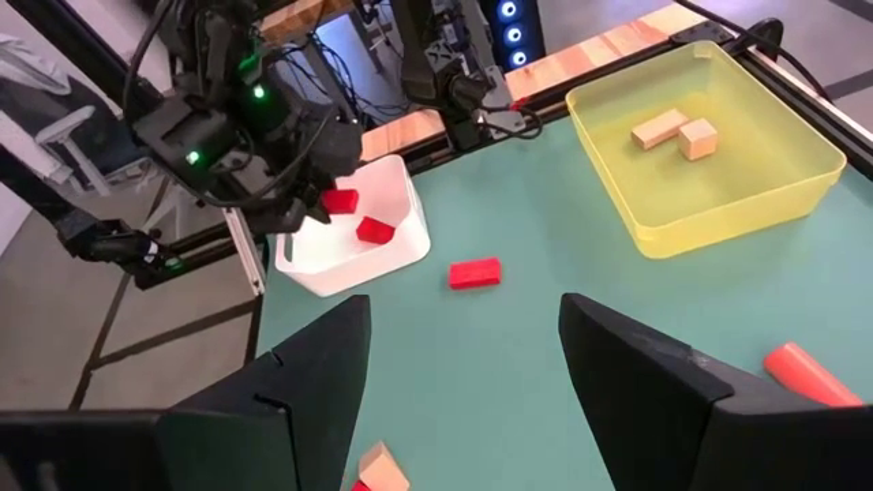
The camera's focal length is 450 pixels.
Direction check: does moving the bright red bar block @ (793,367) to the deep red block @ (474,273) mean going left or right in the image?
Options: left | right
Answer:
left
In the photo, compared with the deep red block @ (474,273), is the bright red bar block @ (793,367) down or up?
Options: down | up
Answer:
down
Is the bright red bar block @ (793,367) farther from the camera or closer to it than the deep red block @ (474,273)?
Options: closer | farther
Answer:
closer
